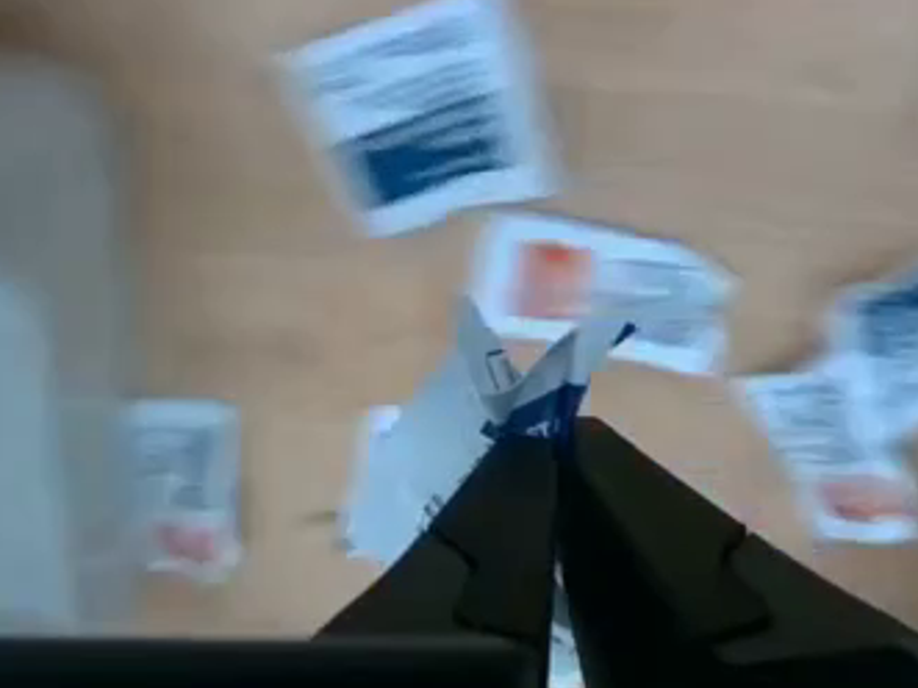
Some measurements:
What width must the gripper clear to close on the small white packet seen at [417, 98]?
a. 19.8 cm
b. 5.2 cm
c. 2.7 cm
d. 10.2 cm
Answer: b
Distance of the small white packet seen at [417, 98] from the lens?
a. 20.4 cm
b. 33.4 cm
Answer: a
